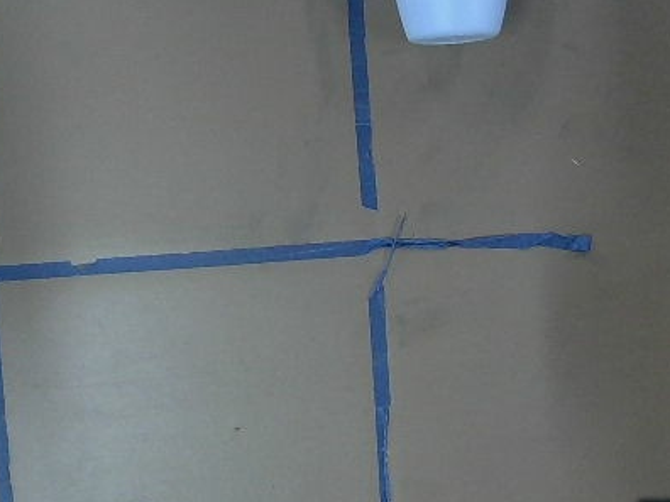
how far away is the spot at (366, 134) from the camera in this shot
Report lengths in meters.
0.488
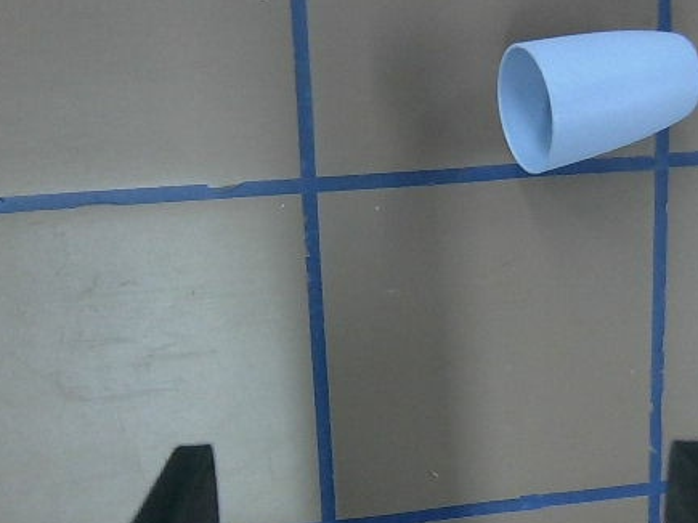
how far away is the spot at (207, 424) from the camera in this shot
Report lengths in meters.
0.502
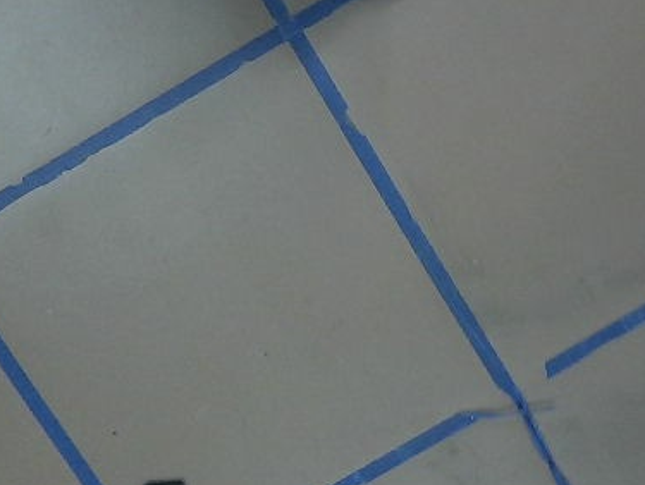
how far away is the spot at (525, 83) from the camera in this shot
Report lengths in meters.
0.437
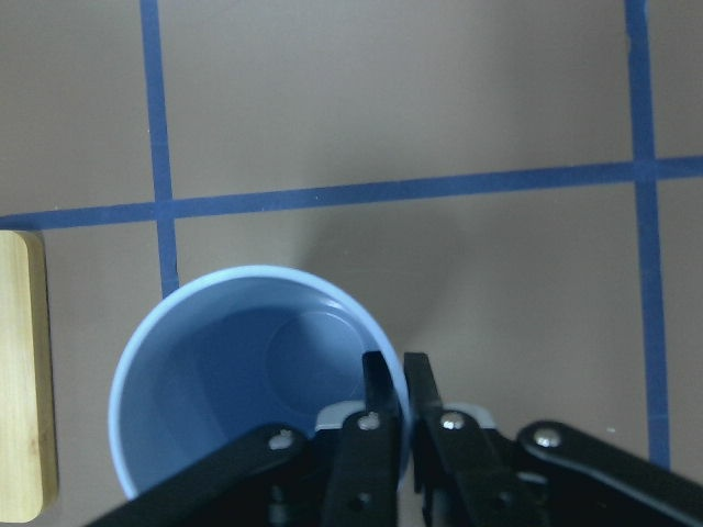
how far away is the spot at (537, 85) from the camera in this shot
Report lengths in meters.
0.238
